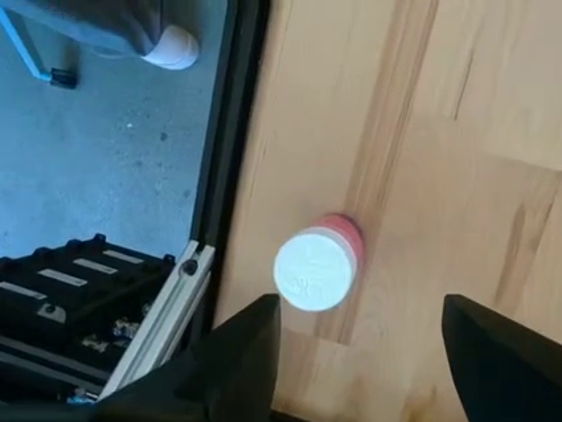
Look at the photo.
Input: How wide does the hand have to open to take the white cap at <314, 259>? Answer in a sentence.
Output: The width of the white cap at <314, 259> is 41 mm.
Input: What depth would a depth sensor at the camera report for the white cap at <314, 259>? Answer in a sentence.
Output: In camera coordinates, the white cap at <314, 259> has a depth of 204 mm.
